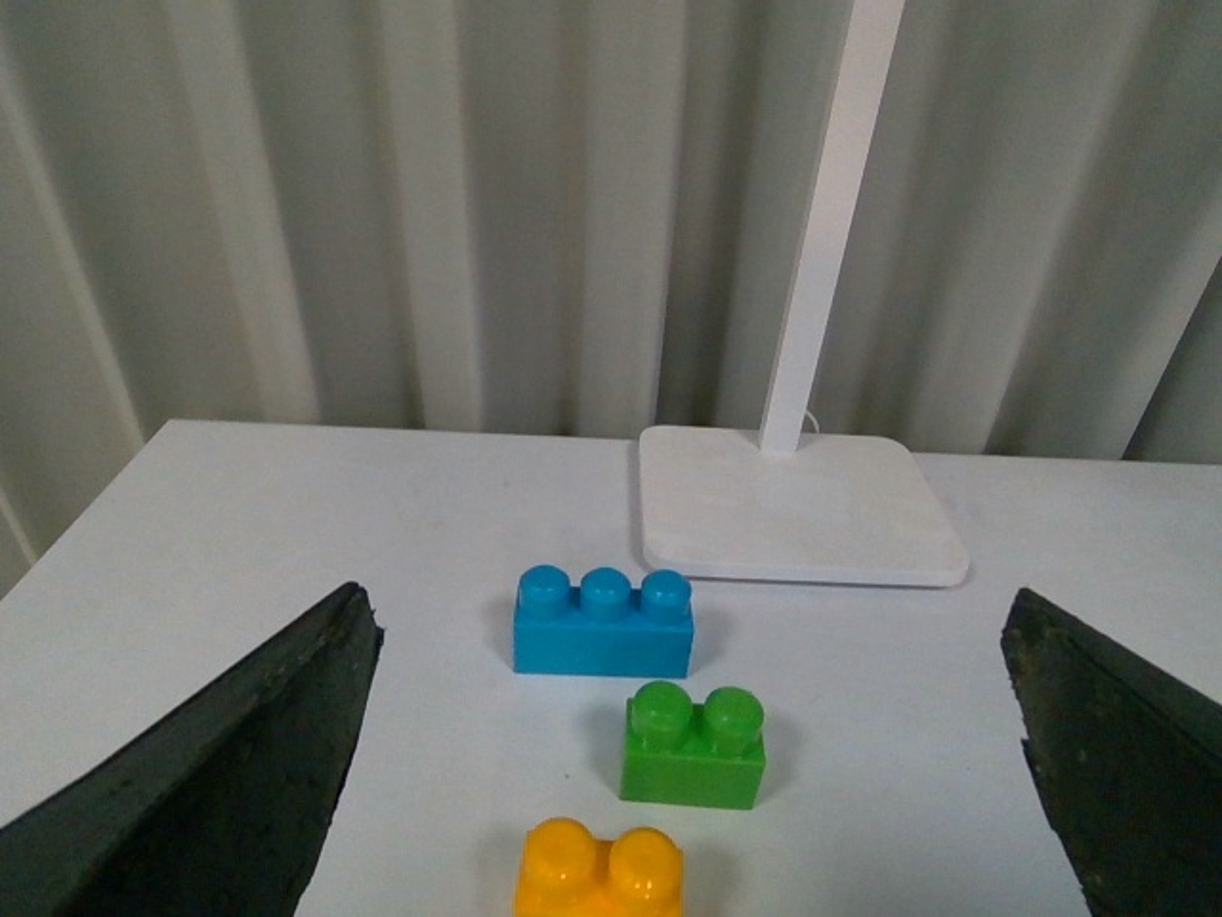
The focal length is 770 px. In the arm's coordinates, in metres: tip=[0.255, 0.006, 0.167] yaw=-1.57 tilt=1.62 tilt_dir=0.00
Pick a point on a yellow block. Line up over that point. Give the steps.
Yellow block: pixel (596, 872)
Going straight down, the gripper lands: below the image
Gap right in the image ≈ -0.009 m
Gap up in the image ≈ 0.102 m
Image right, in the arm's axes = (cos(yaw), sin(yaw)) = (cos(-1.57), sin(-1.57)) = (0.001, -1.000)
Image up, in the arm's axes = (-sin(yaw), cos(yaw)) = (1.000, 0.001)
Move = gap right × image right + gap up × image up = -0.009 × (0.001, -1.000) + 0.102 × (1.000, 0.001) = (0.102, 0.009) m
Target = tip + move = (0.255, 0.006) + (0.102, 0.009) = (0.357, 0.015) m
Length of the move = √(0.102² + 0.009²) = 0.102 m
Already lined up (within 0.02 m)? 0.102 ≥ 0.02, so no
